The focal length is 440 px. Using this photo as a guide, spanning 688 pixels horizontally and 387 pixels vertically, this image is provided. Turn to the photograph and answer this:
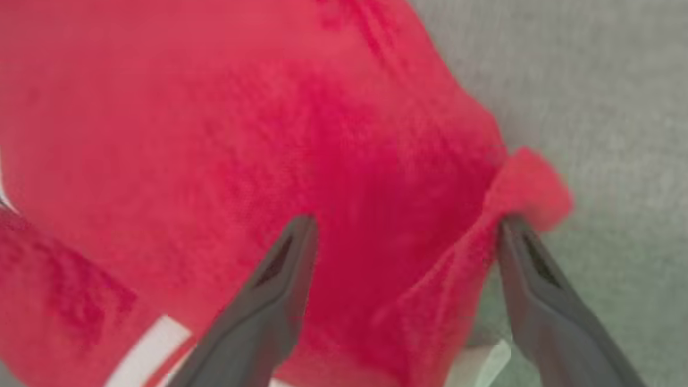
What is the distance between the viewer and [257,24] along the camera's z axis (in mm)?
142

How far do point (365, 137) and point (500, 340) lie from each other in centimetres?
6.8

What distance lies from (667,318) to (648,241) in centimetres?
2.2

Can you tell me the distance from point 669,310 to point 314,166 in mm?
109

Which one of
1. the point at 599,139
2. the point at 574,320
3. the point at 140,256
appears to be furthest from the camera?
the point at 140,256

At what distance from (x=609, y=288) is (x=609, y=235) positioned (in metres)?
0.015

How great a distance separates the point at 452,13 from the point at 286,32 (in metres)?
0.054

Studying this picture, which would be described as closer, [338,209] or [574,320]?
[574,320]

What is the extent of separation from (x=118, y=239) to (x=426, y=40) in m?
0.115

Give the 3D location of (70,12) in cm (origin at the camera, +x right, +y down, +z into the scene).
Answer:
(-10.0, -6.6, 16.5)

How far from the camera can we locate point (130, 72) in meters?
0.156

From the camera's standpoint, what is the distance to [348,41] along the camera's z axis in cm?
13.3

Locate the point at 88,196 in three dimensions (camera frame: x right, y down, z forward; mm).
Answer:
(-83, 1, 153)

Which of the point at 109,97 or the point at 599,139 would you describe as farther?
the point at 109,97

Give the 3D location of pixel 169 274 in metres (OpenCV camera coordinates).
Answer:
(-0.052, 0.024, 0.143)

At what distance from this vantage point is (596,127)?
4.84 inches

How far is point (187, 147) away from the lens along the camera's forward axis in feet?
0.480

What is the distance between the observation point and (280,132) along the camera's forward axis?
0.137 metres

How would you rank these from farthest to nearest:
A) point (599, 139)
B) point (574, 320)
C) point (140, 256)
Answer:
point (140, 256)
point (599, 139)
point (574, 320)

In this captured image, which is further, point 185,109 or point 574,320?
point 185,109

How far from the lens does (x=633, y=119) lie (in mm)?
120

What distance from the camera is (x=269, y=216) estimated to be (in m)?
0.136

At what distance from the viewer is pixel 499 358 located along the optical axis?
121mm
